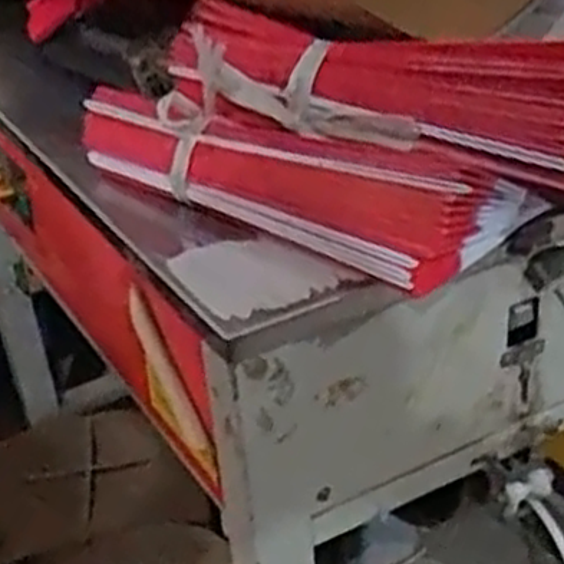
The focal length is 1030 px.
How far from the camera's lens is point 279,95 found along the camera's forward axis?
789 millimetres

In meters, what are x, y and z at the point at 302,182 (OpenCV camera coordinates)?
(0.014, -0.067, 0.723)

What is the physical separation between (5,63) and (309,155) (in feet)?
2.213

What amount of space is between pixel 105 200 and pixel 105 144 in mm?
58

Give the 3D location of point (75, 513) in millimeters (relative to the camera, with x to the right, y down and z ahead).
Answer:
(-289, 321, 1414)

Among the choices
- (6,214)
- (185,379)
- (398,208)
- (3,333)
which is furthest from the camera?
(3,333)

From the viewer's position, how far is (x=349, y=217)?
0.681 metres

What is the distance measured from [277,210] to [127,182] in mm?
180

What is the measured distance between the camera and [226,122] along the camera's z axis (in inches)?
31.40

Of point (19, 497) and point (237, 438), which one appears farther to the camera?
point (19, 497)

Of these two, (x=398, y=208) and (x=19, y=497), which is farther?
(x=19, y=497)

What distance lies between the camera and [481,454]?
844mm

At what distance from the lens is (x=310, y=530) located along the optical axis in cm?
77.8

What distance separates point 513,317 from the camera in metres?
0.793

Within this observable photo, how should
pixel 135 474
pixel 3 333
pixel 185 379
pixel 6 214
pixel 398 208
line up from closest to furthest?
pixel 398 208 < pixel 185 379 < pixel 6 214 < pixel 135 474 < pixel 3 333

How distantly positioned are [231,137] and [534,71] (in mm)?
223

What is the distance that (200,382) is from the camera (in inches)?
28.73

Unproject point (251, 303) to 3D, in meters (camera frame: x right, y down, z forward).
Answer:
(-0.020, 0.015, 0.696)

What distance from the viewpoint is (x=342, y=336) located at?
69.8cm

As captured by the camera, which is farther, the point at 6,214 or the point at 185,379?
the point at 6,214

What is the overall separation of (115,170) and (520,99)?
34.2 centimetres

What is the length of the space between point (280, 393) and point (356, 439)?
0.114 metres

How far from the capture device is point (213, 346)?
66.9 cm
